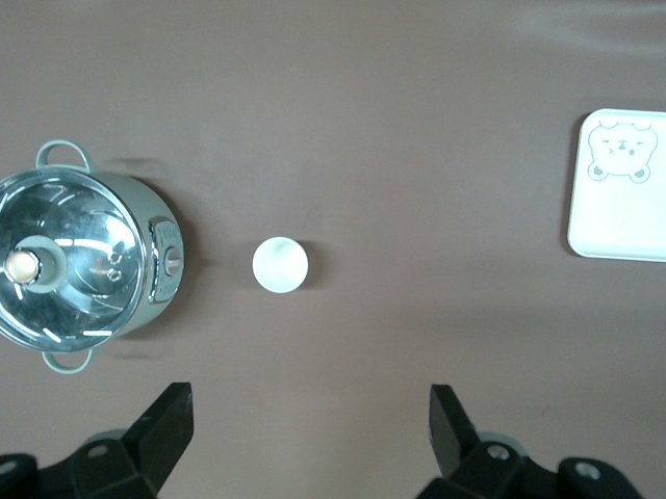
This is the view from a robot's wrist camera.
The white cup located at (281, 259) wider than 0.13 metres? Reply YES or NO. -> NO.
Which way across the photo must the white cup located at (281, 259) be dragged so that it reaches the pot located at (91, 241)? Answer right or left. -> Left.
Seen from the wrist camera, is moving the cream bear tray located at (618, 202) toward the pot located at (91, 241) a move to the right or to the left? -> Left.
